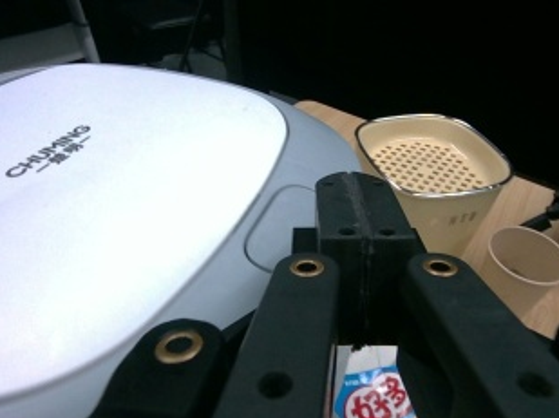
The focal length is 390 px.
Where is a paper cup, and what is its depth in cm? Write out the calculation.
Pixel: (525, 266)
Edge pixels: (493, 235), (547, 289)
Apparent span = sqrt((547 - 493)^2 + (289 - 235)^2) = 76 px
True span: about 7.2 cm
Depth = focal length * true span / apparent span = 390 * 7.2 / 76 = 36.9 cm
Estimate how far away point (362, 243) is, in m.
0.09
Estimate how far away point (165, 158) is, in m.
0.15
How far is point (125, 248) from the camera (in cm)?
11.7
